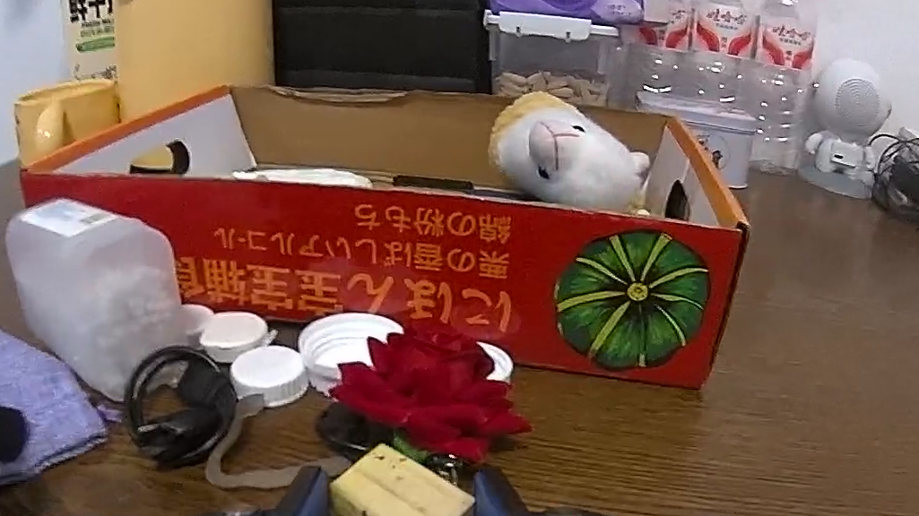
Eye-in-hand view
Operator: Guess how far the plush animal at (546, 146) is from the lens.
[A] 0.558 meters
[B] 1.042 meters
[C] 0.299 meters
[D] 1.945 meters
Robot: [C]
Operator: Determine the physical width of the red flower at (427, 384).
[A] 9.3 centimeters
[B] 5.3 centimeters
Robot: [B]
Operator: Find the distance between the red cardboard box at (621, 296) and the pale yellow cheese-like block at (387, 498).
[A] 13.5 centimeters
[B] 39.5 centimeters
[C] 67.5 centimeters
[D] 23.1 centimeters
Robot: [A]
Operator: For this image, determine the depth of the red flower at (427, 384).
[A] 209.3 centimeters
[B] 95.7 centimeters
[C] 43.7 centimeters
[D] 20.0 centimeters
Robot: [D]
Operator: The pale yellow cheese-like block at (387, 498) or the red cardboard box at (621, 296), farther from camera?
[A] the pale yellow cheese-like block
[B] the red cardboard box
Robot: [B]
